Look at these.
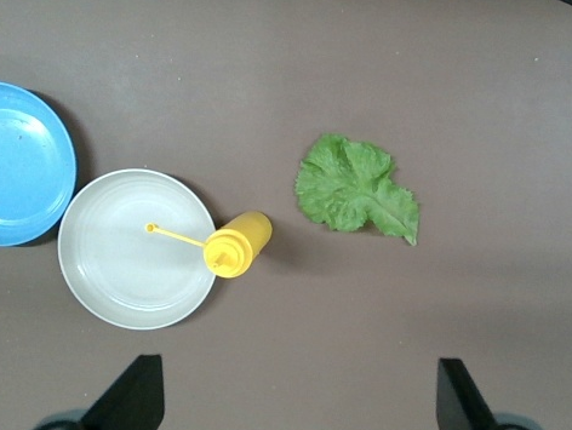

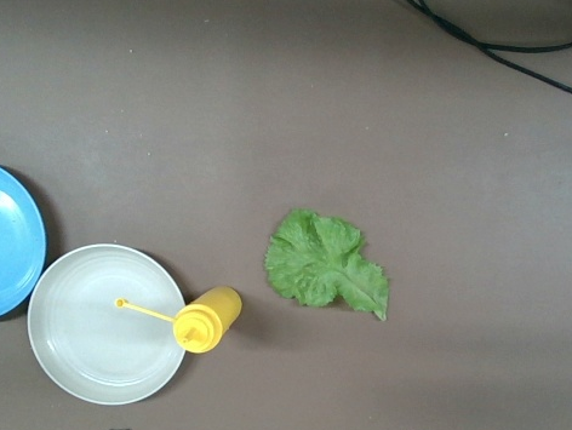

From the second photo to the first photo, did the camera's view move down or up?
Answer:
Down.
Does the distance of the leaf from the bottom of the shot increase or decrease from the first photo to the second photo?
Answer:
Decrease.
